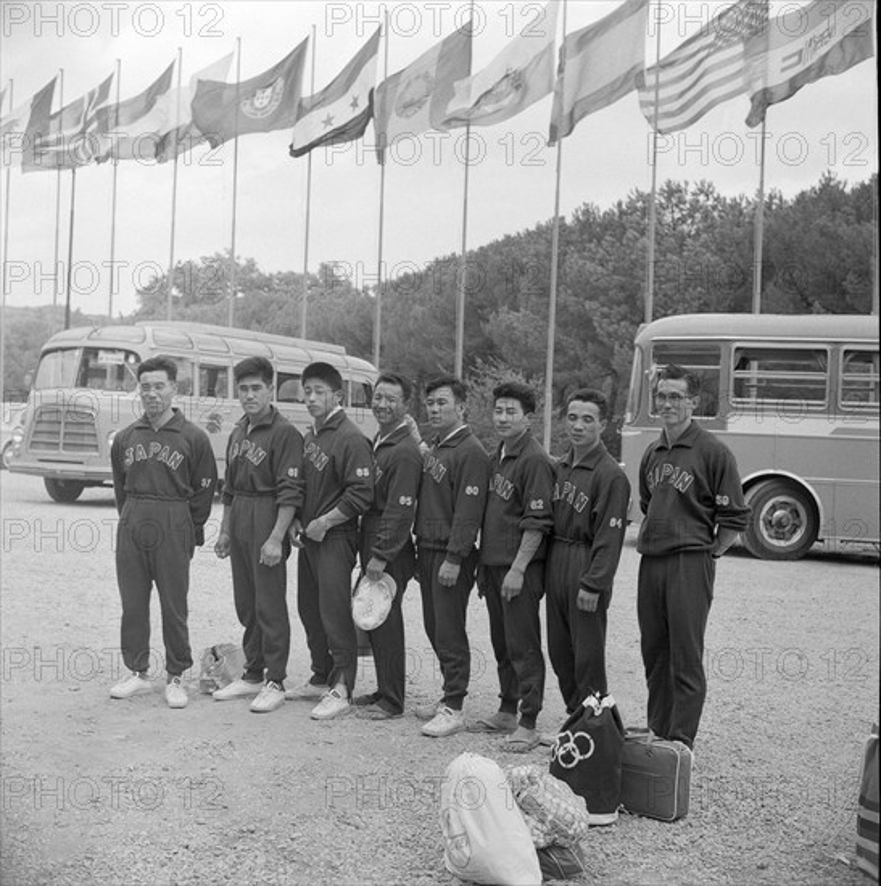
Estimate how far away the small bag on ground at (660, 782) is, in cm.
464.5
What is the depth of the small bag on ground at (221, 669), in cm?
648.4
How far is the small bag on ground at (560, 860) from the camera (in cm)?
406.2
